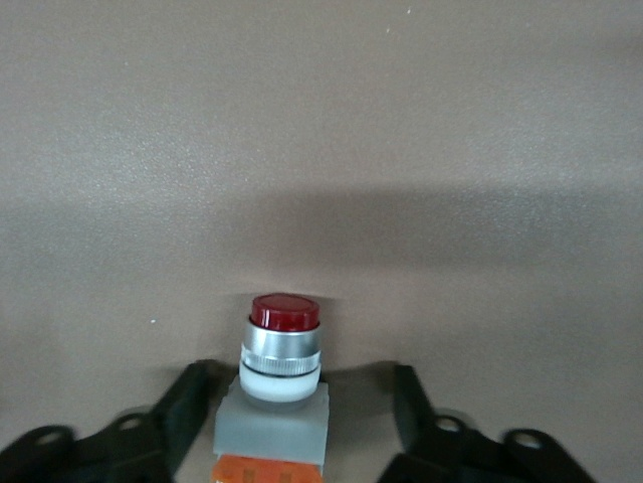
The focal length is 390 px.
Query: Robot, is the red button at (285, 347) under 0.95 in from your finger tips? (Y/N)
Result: N
